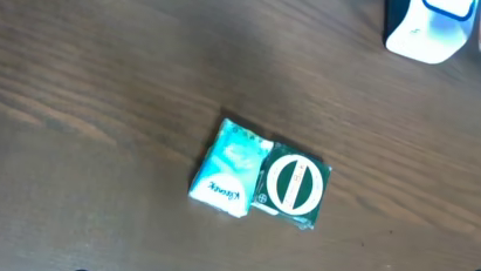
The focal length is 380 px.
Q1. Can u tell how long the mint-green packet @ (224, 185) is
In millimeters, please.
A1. about 72 mm

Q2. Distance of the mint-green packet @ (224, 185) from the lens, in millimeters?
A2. about 327 mm

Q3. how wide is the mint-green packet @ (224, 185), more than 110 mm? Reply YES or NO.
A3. NO

